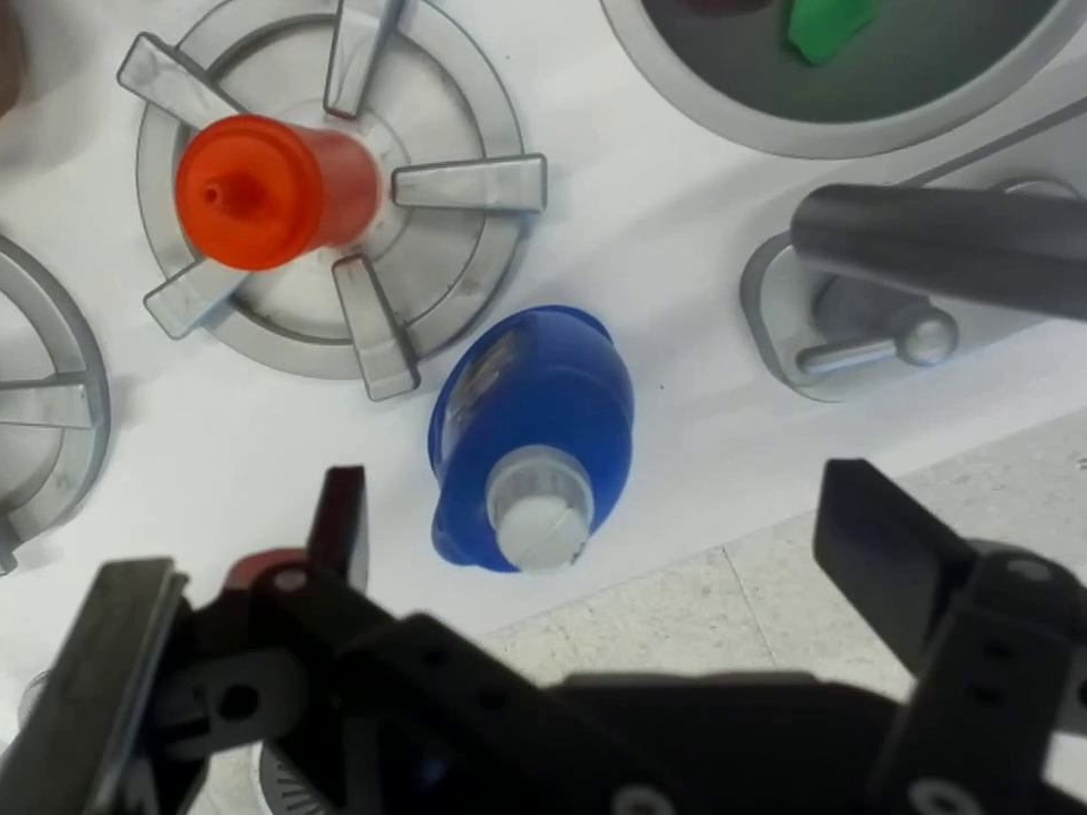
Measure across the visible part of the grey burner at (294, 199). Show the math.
Real size ≈ 13.5 cm
Edges: (139, 199), (545, 199)
Size in the image = 545 − 139 = 406 px
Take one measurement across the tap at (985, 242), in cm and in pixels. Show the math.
Real size ≈ 1.9 cm
Edges: (977, 302), (993, 190)
Size in the image = √((993 − 977)² + (302 − 190)²) = 113 px
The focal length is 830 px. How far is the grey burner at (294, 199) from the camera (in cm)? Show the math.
Distance = focal length × real size ÷ size in the image = 830 × 13.5 ÷ 406 = 27.6 cm
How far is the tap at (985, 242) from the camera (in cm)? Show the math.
Distance = focal length × real size ÷ size in the image = 830 × 1.9 ÷ 113 = 14.0 cm
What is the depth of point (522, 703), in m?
0.08
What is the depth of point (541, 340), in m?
0.24
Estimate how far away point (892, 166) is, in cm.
26.9
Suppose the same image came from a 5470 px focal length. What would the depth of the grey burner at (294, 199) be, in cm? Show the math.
Distance = focal length × real size ÷ size in the image = 5470 × 13.5 ÷ 406 = 181.9 cm
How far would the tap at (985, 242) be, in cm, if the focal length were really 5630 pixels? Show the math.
Distance = focal length × real size ÷ size in the image = 5630 × 1.9 ÷ 113 = 94.7 cm
